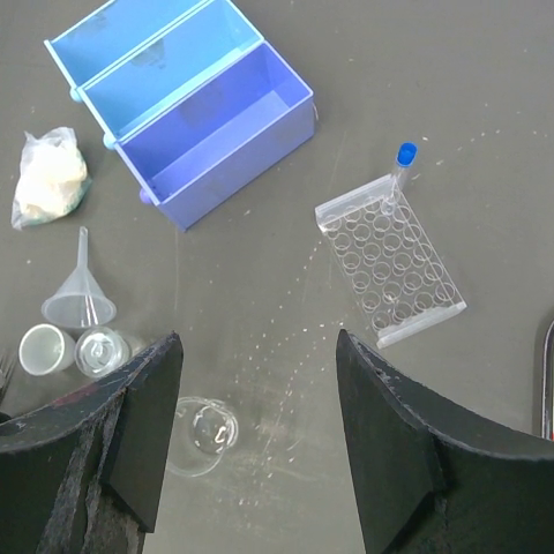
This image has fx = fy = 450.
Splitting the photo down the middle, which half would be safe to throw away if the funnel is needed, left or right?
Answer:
right
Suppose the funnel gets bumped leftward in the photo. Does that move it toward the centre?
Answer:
no
